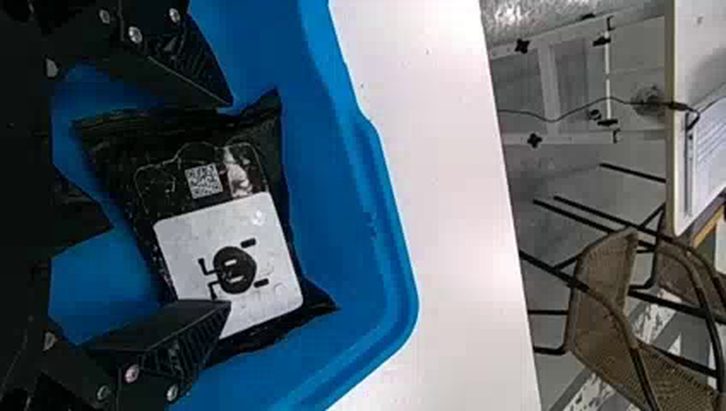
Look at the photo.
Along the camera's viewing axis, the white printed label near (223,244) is 7.0 inches out.
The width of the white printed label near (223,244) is 2.2 inches.
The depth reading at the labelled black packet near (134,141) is 6.5 inches.
